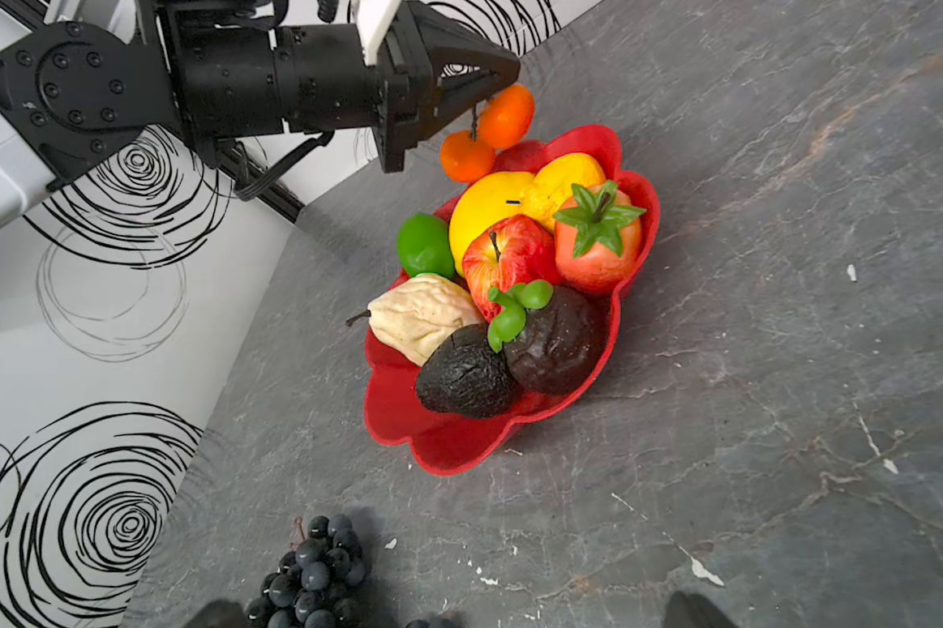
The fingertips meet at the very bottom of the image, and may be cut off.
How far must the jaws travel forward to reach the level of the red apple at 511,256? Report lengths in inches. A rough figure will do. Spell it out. Ten inches
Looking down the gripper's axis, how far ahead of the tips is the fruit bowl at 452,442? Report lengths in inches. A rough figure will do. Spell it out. Nine inches
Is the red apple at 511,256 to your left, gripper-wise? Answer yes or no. No
